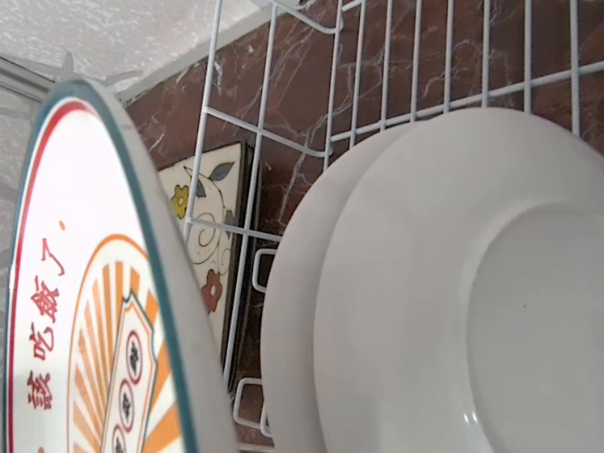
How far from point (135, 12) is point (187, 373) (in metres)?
0.66

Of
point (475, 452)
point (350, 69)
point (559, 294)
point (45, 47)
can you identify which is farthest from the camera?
point (45, 47)

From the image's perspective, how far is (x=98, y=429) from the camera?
0.16 meters

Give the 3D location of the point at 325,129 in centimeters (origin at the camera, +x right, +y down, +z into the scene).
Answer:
(1.7, -8.0, 48.2)

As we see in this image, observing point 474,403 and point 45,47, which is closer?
point 474,403

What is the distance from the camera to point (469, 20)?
1.344ft

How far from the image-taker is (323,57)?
50.6cm

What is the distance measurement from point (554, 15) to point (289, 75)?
0.783 ft

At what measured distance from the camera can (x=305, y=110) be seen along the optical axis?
0.51 meters

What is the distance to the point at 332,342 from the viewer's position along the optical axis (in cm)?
19.5

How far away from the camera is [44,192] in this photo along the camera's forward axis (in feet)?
0.56

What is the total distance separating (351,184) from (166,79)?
545 millimetres

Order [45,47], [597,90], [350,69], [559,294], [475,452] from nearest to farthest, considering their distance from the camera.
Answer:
[475,452], [559,294], [597,90], [350,69], [45,47]

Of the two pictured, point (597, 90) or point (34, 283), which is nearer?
point (34, 283)

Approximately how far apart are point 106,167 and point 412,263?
11.0 cm

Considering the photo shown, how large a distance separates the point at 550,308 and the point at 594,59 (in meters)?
0.20

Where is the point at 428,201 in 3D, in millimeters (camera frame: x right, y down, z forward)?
(45, -9, 208)

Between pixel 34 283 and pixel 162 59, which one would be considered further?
pixel 162 59

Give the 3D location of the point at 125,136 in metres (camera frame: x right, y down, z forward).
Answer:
(-0.032, -0.015, 0.093)

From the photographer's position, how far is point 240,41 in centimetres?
60.1

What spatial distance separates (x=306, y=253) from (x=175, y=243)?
0.455 feet

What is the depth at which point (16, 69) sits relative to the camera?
0.76 metres

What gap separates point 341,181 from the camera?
226 millimetres
